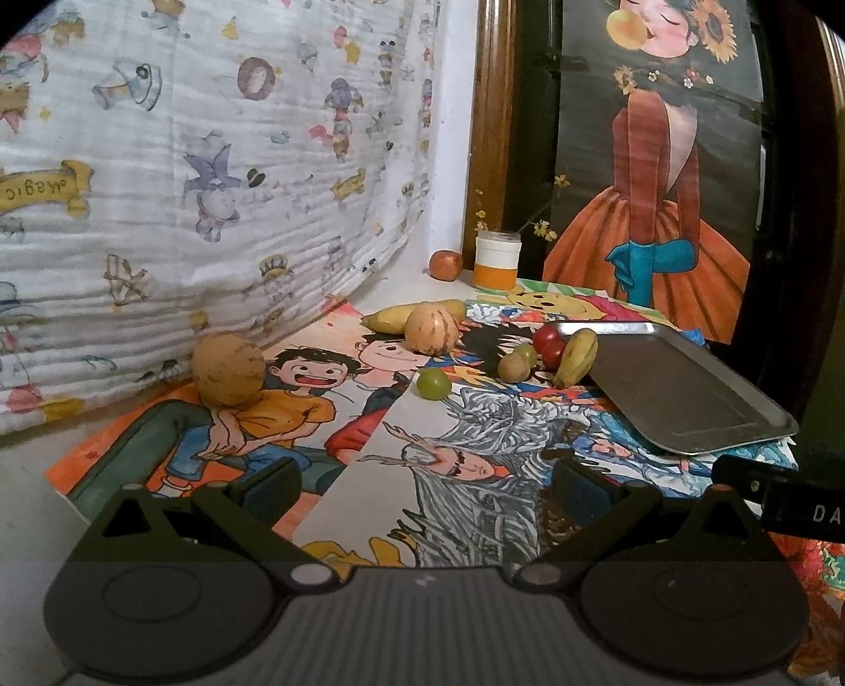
Compare the depth of the tan round fruit at (x=432, y=332) and the green grape at (x=432, y=382); which is closer to the camera? the green grape
Quick one: is the green grape at (x=432, y=382) under 1 cm wide? Return a boolean. false
How wide is the tan round fruit at (x=432, y=332) from the gripper's point of view? Report lengths in centimeters. A rough figure will do. approximately 5 cm
How far would I have to move to get from the green grape at (x=432, y=382) to the tan round fruit at (x=432, y=332) in a straight line? Report lengths in centimeters. A rough figure will do. approximately 8 cm
